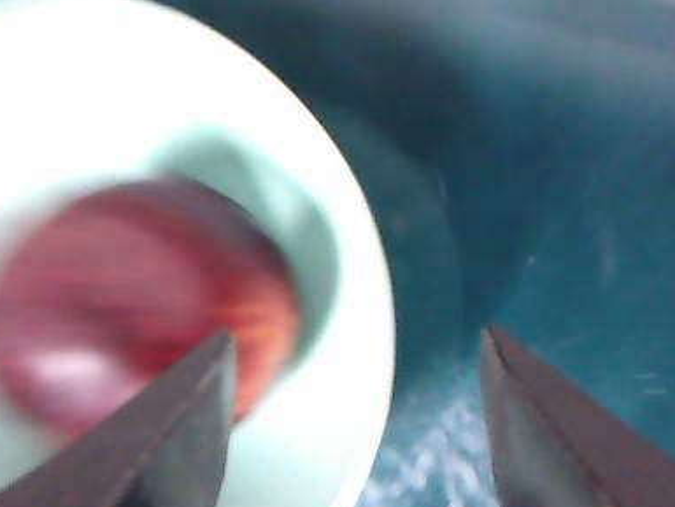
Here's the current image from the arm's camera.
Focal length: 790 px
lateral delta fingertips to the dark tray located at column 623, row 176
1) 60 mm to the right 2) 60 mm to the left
1
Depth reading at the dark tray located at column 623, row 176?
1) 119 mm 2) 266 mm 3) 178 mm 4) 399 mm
3
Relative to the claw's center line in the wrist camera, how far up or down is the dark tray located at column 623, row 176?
6 mm up.
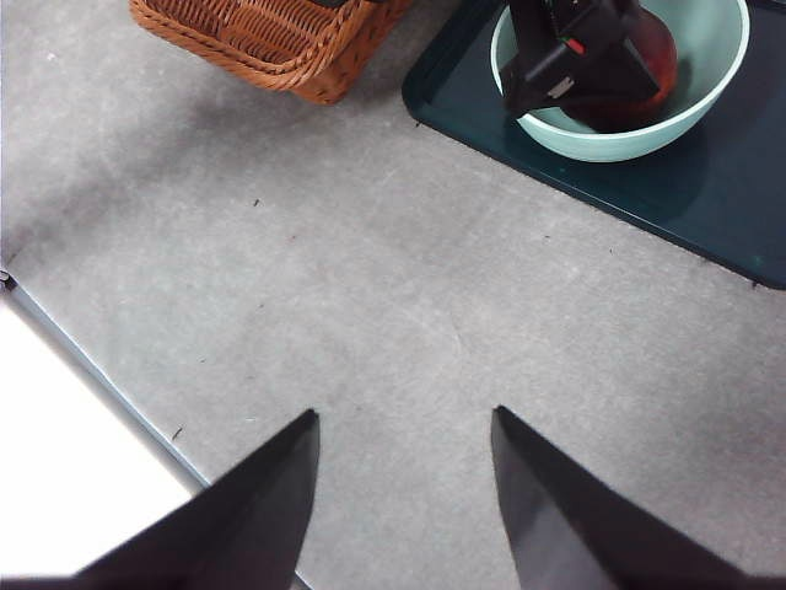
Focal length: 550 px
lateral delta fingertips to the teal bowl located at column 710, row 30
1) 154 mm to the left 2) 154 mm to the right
2
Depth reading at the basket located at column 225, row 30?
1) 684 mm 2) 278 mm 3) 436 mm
3
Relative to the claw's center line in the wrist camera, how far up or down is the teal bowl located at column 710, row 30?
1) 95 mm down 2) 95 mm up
2
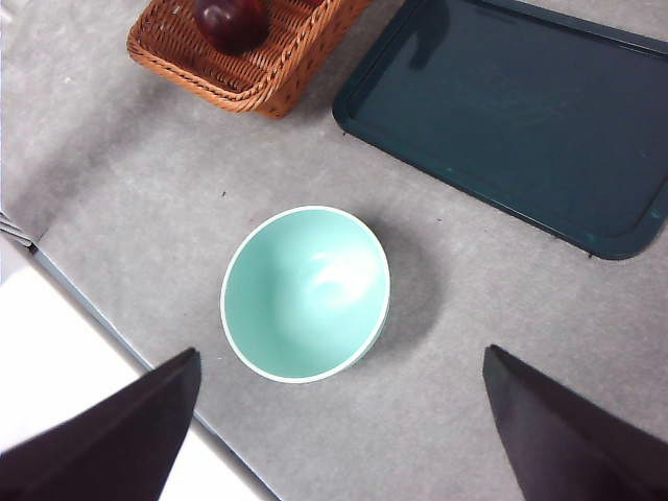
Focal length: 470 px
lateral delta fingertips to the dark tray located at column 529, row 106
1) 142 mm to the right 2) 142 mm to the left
1
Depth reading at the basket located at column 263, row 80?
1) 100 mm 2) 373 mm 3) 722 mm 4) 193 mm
2
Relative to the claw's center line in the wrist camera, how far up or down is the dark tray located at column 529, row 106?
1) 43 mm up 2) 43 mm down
1
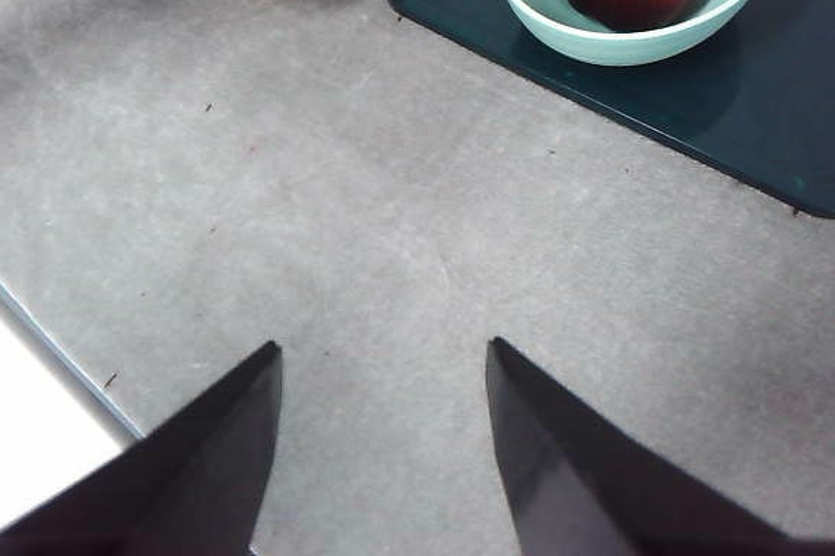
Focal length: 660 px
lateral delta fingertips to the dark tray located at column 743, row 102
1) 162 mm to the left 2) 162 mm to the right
2
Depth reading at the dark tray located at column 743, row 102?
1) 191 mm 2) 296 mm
2
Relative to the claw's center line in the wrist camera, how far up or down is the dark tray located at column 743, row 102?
7 mm up.
